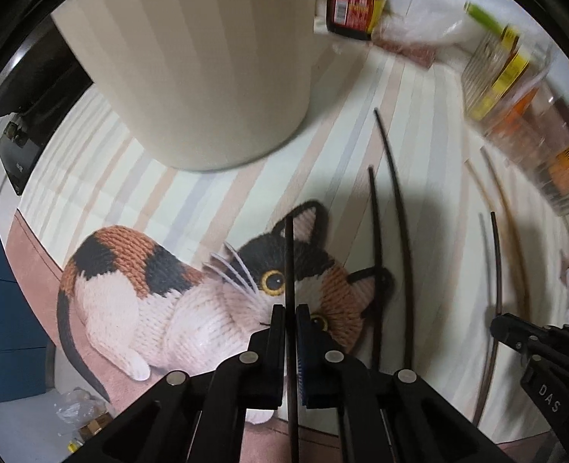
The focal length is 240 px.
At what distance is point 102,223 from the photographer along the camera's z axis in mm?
165

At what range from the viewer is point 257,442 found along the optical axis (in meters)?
0.118

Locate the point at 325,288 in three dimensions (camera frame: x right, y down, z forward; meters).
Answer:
(0.028, 0.037, 0.150)

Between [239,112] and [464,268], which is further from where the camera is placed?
[464,268]

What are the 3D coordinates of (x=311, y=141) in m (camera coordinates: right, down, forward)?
(0.022, -0.074, 0.182)

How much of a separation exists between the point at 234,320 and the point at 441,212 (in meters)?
0.183

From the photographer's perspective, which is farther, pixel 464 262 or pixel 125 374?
pixel 464 262

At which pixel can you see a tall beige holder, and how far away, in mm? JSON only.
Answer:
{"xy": [194, 73], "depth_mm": 87}

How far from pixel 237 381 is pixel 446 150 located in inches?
9.93

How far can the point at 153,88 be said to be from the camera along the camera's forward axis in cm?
8.8

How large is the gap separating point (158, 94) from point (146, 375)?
18.9 cm

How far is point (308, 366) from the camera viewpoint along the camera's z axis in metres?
0.070

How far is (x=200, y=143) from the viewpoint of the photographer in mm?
139

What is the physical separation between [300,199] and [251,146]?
0.171 ft

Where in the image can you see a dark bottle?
[351, 12]

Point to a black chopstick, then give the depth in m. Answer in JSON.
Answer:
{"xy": [290, 265], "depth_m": 0.135}

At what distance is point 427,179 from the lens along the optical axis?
0.174 m

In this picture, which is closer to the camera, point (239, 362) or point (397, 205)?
point (239, 362)

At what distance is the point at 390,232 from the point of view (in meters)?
0.161

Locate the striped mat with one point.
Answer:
[76, 172]

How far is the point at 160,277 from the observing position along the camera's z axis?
0.501 feet
